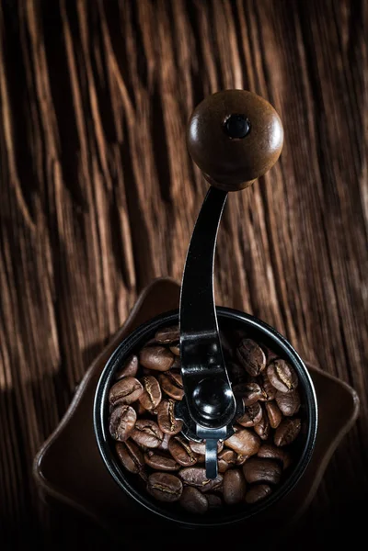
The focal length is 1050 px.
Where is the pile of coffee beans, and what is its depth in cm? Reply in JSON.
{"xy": [186, 456], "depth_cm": 33.5}
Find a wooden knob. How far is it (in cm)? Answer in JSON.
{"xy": [235, 138], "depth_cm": 28.7}
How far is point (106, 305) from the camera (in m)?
0.411
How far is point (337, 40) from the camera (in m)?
0.428
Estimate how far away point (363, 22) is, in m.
0.428
